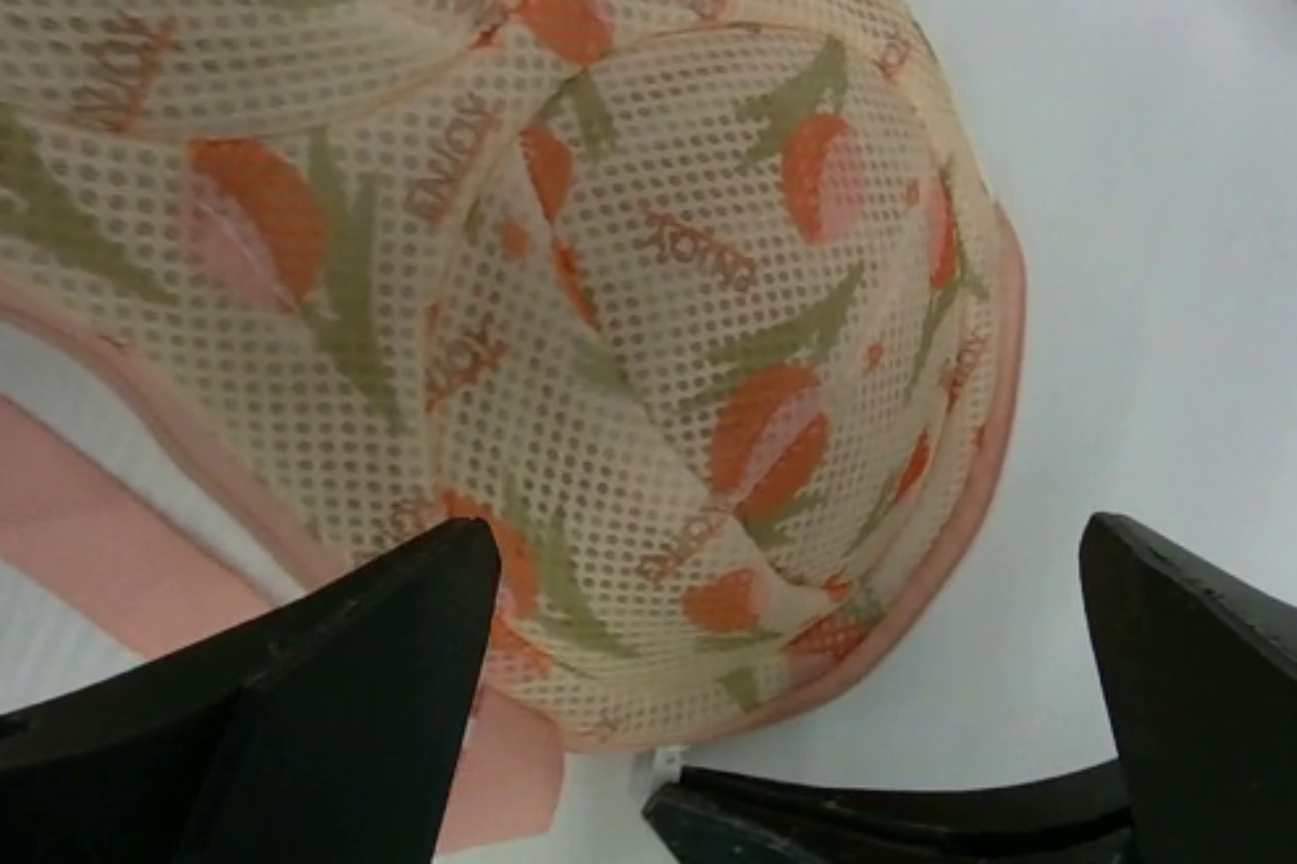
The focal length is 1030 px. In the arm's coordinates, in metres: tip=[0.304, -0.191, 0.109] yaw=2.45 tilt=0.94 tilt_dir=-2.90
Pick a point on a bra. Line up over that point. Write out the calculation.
Bra: pixel (463, 145)
Spot straight below the gripper: (613, 482)
Error right in the image ≈ -0.023 m
Error up in the image ≈ 0.060 m
Image right, in the arm's axes = (cos(yaw), sin(yaw)) = (cos(2.45), sin(2.45)) = (-0.770, 0.638)
Image up, in the arm's axes = (-sin(yaw), cos(yaw)) = (-0.638, -0.770)
Move = error right * image right + error up * image up = -0.023 * (-0.770, 0.638) + 0.060 * (-0.638, -0.770) = (-0.021, -0.061) m
Goal = tip + move = (0.304, -0.191) + (-0.021, -0.061) = (0.283, -0.252) m
Length of the move = sqrt((-0.021)^2 + (-0.061)^2) = 0.065 m
Lined up before moving (within 0.02 m)? 0.065 >= 0.02, so no
